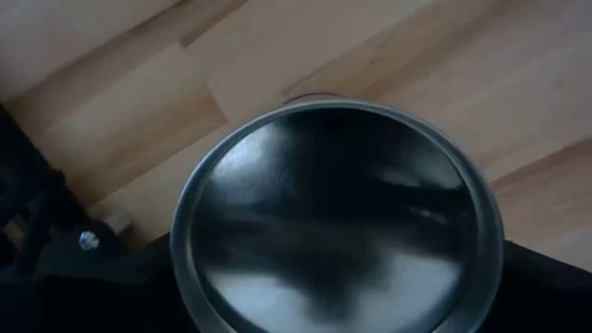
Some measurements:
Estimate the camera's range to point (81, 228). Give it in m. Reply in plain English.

Approximately 0.153m.

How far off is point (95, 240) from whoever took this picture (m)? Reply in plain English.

About 0.153m.

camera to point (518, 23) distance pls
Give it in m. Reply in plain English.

About 0.137m from the camera.

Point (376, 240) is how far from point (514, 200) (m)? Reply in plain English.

The distance is about 0.131m.

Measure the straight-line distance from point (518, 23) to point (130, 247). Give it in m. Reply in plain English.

About 0.236m apart.

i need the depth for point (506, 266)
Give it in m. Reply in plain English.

Around 0.065m.

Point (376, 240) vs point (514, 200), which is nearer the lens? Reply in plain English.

It's point (376, 240).

